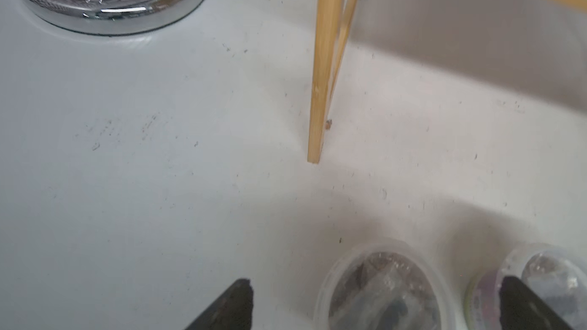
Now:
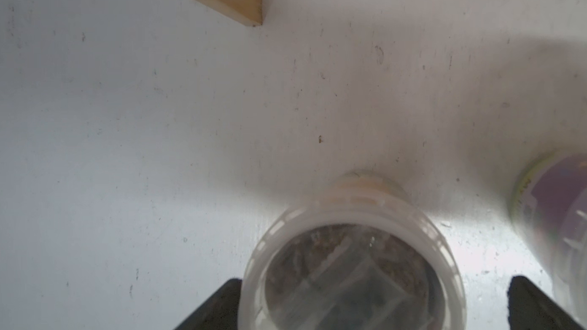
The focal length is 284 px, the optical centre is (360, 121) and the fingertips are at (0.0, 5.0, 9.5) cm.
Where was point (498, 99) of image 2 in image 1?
[451, 233]
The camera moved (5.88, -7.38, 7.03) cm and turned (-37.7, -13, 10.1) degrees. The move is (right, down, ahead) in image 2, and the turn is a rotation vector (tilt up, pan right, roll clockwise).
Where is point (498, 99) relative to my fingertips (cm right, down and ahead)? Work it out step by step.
Same point in image 1: (451, 233)
Lens distortion: small, but non-square pixels can throw off triangulation
Depth ≈ 13.7 cm
Right of the camera = (x - centre x) × depth / focal length = (498 - 360) × 13.7 / 284 = 6.7 cm
Down from the camera = (y - centre y) × depth / focal length = (99 - 121) × 13.7 / 284 = -1.1 cm
From the fingertips = (right, down, depth) - fingertips = (6.7, -1.1, 13.7) - (0.0, 5.0, 9.5) = (6.7, -6.1, 4.2) cm
Between the fingers? no
